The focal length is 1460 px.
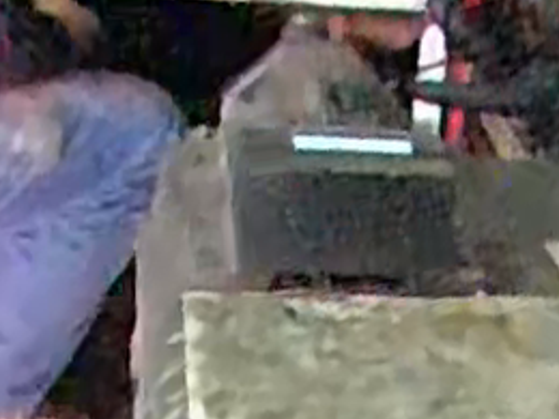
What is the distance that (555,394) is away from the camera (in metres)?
0.929

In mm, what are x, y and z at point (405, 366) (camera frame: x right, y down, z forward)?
(81, 102, 948)

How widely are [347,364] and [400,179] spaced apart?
154 millimetres

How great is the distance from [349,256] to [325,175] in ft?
0.281

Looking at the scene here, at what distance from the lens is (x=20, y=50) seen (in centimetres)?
212.1

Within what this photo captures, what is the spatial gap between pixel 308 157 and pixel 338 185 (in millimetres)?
33

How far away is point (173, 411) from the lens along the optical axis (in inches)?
36.62

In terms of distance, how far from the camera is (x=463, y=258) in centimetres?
108.5

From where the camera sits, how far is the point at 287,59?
1.178 metres

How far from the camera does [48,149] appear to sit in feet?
5.171

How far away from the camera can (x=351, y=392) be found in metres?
0.922

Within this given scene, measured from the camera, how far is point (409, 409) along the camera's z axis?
90.1 cm

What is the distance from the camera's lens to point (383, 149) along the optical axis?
102.6cm

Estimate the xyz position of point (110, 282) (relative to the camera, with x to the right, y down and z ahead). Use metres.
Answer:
(-0.193, 0.084, 1.723)

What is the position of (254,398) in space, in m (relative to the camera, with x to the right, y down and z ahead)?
(-0.015, 0.116, 0.908)
